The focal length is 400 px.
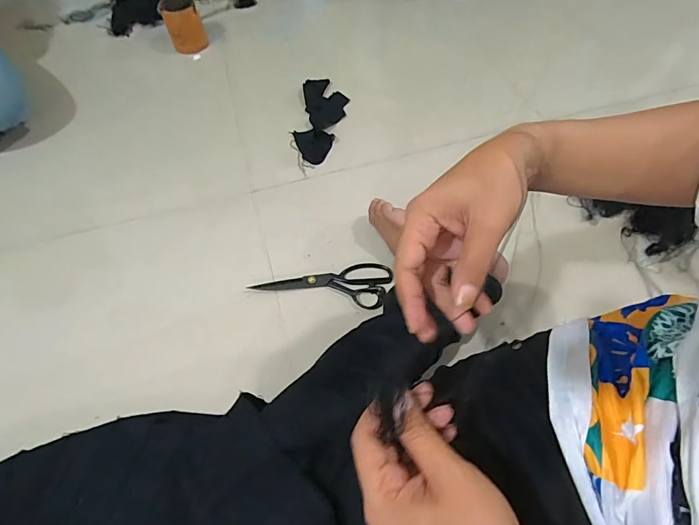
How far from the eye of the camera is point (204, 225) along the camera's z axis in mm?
726

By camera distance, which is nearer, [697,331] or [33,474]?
[697,331]

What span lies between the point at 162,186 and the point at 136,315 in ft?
1.273

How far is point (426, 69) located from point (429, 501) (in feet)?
4.454

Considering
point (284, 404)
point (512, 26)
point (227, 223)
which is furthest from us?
point (512, 26)

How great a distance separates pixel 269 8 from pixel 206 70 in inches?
10.84

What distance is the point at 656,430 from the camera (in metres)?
0.296

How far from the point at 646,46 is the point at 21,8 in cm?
198.3

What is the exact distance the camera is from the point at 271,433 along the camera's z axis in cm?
41.4

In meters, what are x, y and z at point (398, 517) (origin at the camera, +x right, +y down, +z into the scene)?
(0.030, 0.156, 0.246)

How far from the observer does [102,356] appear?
2.048 ft

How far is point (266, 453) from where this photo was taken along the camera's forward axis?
15.69 inches

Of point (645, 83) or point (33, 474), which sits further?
point (645, 83)

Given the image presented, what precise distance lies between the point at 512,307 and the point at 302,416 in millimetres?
369

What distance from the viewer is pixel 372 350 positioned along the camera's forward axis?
0.479 metres

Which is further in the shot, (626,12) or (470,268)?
(626,12)

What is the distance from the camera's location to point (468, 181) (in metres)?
0.294

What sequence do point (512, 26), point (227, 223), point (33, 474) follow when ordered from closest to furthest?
point (33, 474) < point (227, 223) < point (512, 26)

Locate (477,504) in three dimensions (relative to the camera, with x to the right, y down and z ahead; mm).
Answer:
(78, 147, 243)

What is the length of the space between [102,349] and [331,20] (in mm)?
1017

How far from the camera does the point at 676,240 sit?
0.653 metres

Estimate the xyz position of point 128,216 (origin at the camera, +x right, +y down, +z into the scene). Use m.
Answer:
(-0.514, -0.107, 0.930)

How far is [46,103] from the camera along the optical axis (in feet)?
2.783
